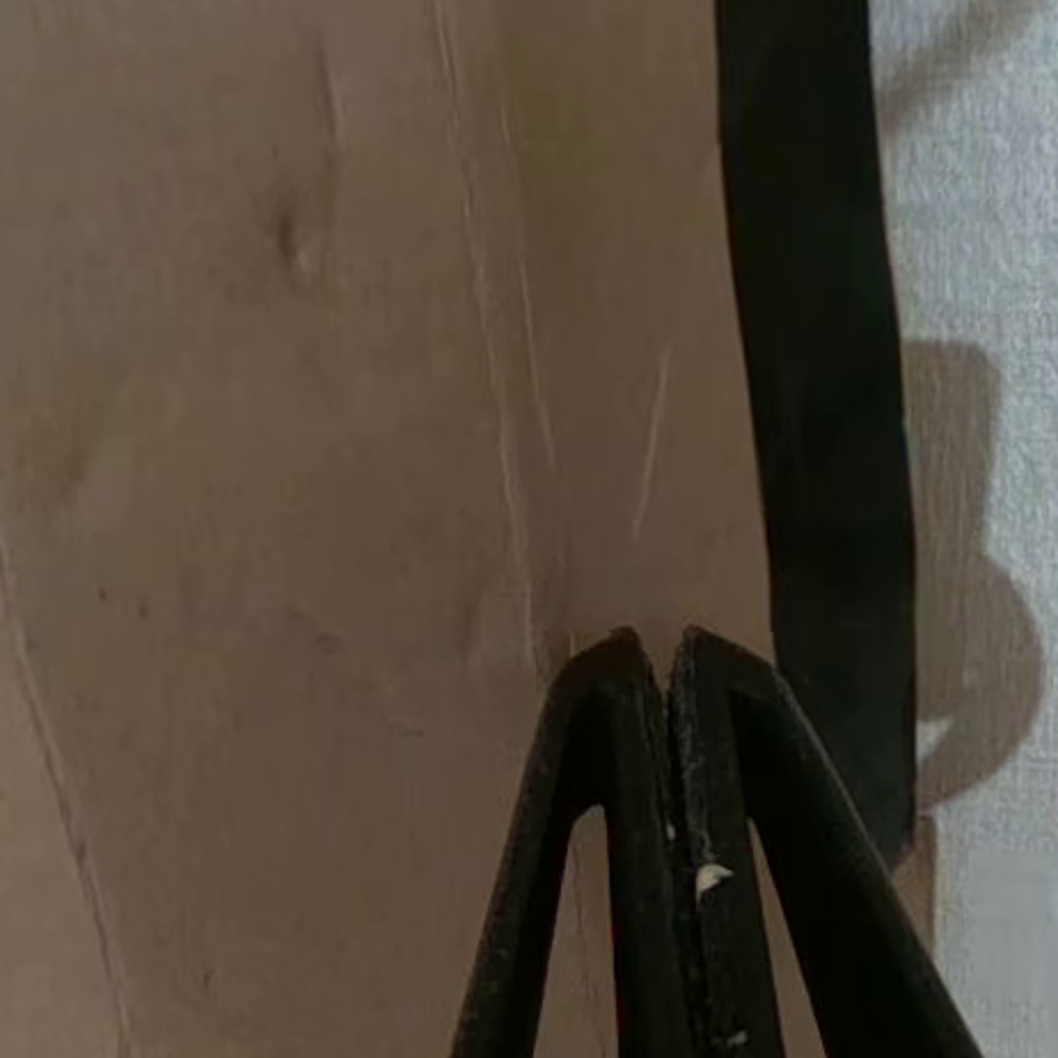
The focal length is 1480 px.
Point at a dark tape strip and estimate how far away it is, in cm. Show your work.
Position in the image: (816, 360)
Edges: (751, 386), (904, 374)
Size in pixels = sqrt((904 - 751)^2 + (386 - 374)^2) = 153 px
Actual size ≈ 2.2 cm
Distance from the camera = focal length * actual size / size in pixels = 1480 * 2.2 / 153 = 21.3 cm
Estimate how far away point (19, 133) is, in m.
0.20
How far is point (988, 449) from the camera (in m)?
0.21
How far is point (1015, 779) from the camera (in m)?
0.23
